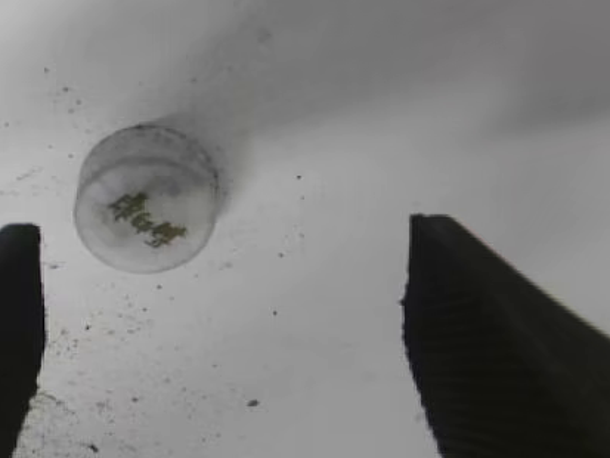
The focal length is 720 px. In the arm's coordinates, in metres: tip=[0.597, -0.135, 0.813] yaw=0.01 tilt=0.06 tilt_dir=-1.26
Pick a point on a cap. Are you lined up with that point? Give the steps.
Cap: at (146, 198)
Going straight down, the gripper lands at: (224, 178)
Gap right in the picture: about -0.015 m
Gap up in the picture: about 0.000 m
Picture right, in the arm's axes = (cos(yaw), sin(yaw)) = (cos(0.01), sin(0.01)) = (1.000, 0.010)
Picture up, in the arm's axes = (-sin(yaw), cos(yaw)) = (-0.010, 1.000)
Move = gap right * picture right + gap up * picture up = -0.015 * (1.000, 0.010) + 0.000 * (-0.010, 1.000) = (-0.015, 0.000) m
New position = tip + move = (0.597, -0.135) + (-0.015, 0.000) = (0.582, -0.135) m
Length of the move = sqrt((-0.015)^2 + 0.000^2) = 0.015 m
Lined up (within 0.02 m)? 0.015 < 0.02, so yes
